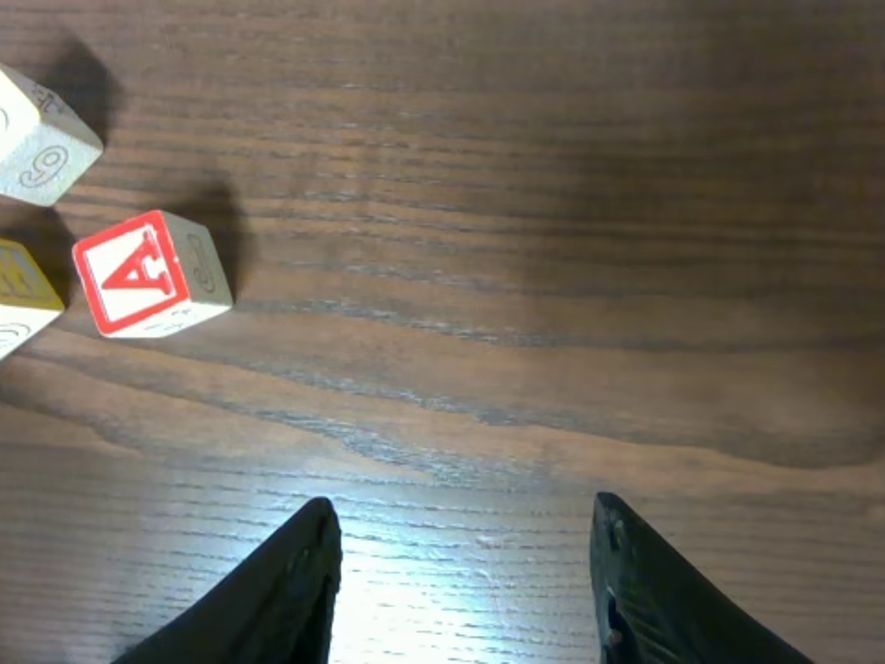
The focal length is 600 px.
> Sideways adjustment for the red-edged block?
Best guess: 8.8 cm to the left.
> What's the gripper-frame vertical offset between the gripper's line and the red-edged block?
The red-edged block is 1.6 cm up.
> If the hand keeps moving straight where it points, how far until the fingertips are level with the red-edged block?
9.2 cm from the fingertips.
